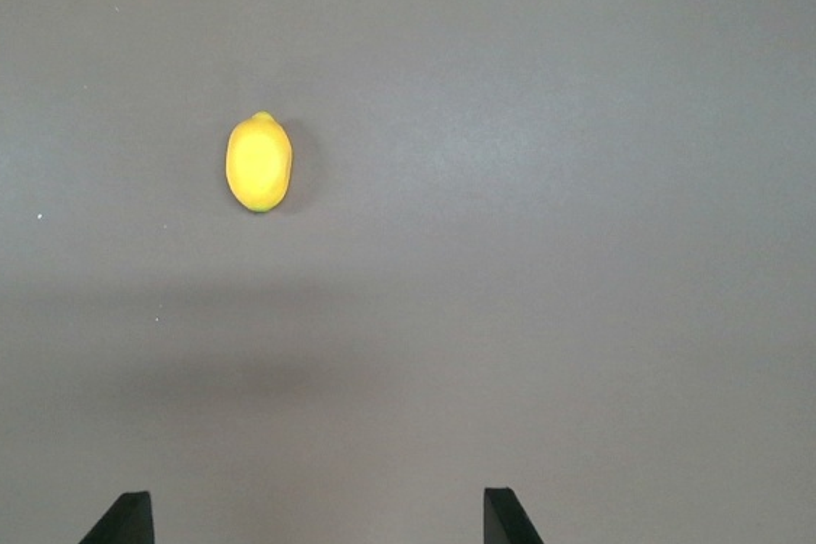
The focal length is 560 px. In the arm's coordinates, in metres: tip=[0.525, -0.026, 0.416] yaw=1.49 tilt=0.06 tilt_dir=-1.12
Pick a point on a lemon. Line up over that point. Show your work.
Lemon: pixel (260, 147)
Where the gripper would land: (360, 295)
Gap right in the picture ≈ -0.086 m
Gap up in the picture ≈ 0.143 m
Picture right, in the arm's axes = (cos(yaw), sin(yaw)) = (cos(1.49), sin(1.49)) = (0.081, 0.997)
Picture up, in the arm's axes = (-sin(yaw), cos(yaw)) = (-0.997, 0.081)
Move = gap right × picture right + gap up × picture up = -0.086 × (0.081, 0.997) + 0.143 × (-0.997, 0.081) = (-0.150, -0.074) m
New position = tip + move = (0.525, -0.026) + (-0.150, -0.074) = (0.375, -0.100) m
Distance to move = √((-0.150)² + (-0.074)²) = 0.167 m
Lined up before the move (within 0.02 m)? 0.167 ≥ 0.02, so no
